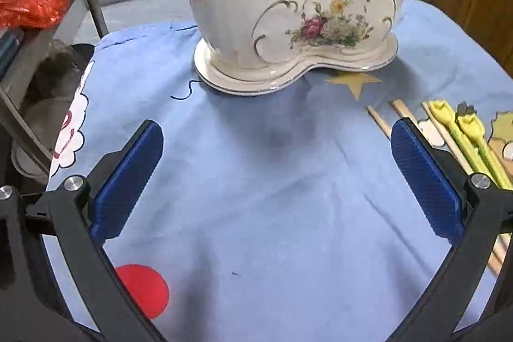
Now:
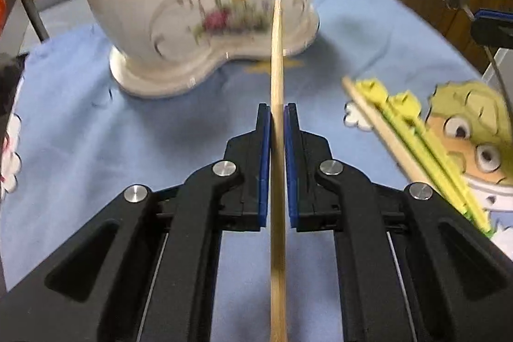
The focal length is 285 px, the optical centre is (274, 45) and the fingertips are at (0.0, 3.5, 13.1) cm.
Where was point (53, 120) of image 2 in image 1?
[127, 104]
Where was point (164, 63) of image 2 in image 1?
[257, 63]
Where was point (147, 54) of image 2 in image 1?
[244, 52]
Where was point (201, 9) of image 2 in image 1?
[303, 14]
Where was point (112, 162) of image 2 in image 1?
[188, 153]
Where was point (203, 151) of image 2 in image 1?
[287, 154]
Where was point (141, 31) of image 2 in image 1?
[245, 28]
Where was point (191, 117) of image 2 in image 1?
[273, 120]
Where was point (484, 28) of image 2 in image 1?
out of view
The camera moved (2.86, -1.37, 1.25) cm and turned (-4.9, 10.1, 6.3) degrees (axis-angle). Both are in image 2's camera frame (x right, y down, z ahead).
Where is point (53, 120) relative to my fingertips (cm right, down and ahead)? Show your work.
In image 1: (127, 104)
Lens distortion: too large to triangulate
Depth ≈ 17.1 cm
Right of the camera ≈ -17.7 cm
Down from the camera ≈ 6.1 cm
From the fingertips = (right, down, depth) - fingertips = (-17.7, 6.1, 17.1) - (0.0, 3.5, 13.1) = (-17.7, 2.6, 4.0) cm
Would the fingertips close on that exact spot? no
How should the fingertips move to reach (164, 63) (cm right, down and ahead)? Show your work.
In image 1: (257, 63)
Lens distortion: too large to triangulate
Depth ≈ 18.8 cm
Right of the camera ≈ -7.7 cm
Down from the camera ≈ 1.3 cm
From the fingertips = (right, down, depth) - fingertips = (-7.7, 1.3, 18.8) - (0.0, 3.5, 13.1) = (-7.7, -2.2, 5.7) cm
Would the fingertips close on that exact spot? no
